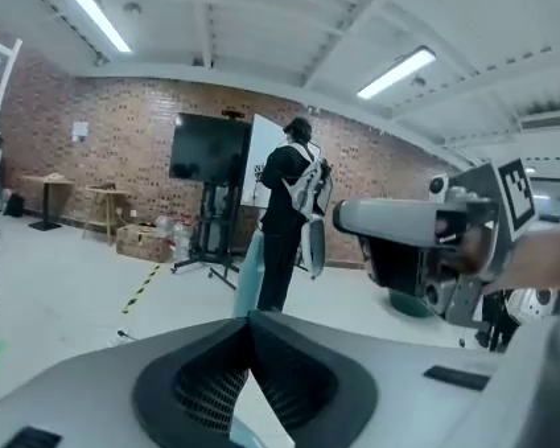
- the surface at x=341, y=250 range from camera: 11.3ft
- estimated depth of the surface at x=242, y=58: 8.0ft
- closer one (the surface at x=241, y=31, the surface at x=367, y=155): the surface at x=241, y=31
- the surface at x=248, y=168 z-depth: 5.8ft
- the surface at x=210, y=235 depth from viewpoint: 8.4ft
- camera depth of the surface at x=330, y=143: 10.1ft
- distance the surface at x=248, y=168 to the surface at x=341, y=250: 7.7ft
